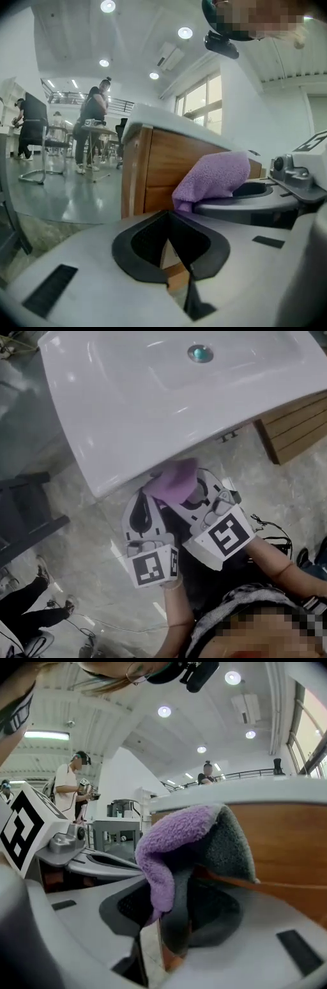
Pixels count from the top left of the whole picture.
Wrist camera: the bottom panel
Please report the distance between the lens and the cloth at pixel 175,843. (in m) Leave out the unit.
0.06
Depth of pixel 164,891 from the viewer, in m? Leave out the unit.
0.07
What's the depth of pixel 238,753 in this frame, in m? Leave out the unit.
3.46
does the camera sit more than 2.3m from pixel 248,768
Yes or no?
yes
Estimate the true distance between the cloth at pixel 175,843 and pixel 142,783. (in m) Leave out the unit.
4.32
